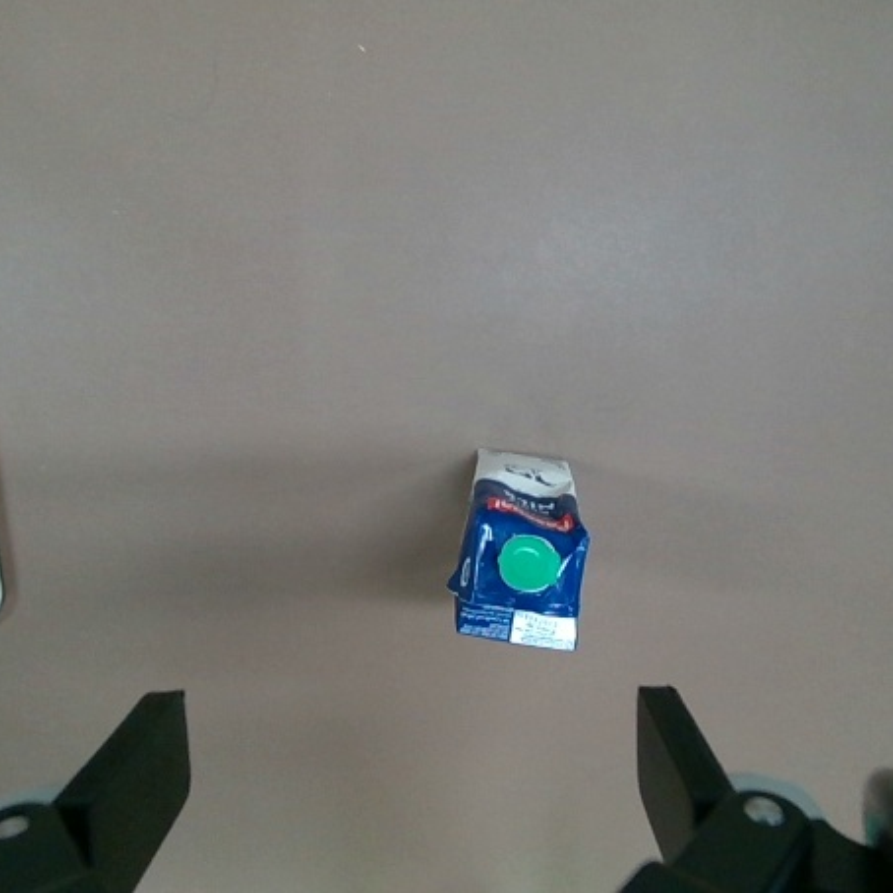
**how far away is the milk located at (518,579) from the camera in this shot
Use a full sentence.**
The milk located at (518,579) sits 43.5 cm from the camera.

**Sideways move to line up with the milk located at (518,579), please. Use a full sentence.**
The lateral move that lines the hand up with the milk located at (518,579) is 4.5 cm right.

